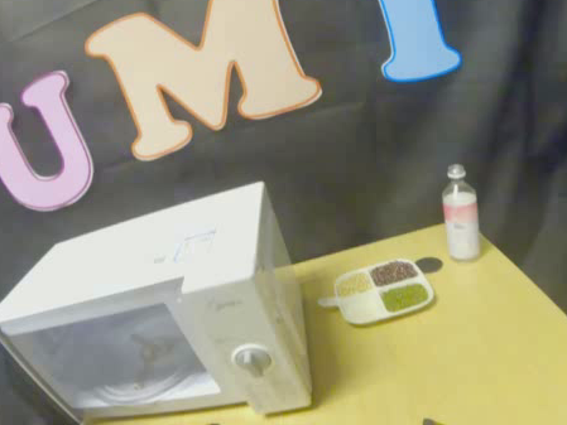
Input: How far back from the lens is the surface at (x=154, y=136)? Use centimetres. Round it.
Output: It's roughly 72 centimetres from the lens.
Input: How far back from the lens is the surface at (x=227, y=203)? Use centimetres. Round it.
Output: It's roughly 59 centimetres from the lens.
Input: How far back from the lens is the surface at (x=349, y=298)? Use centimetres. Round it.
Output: It's roughly 66 centimetres from the lens.
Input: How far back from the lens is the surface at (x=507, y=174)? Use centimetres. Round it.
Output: It's roughly 78 centimetres from the lens.
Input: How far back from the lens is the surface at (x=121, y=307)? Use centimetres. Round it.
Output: It's roughly 42 centimetres from the lens.
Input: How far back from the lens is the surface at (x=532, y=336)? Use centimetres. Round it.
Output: It's roughly 46 centimetres from the lens.
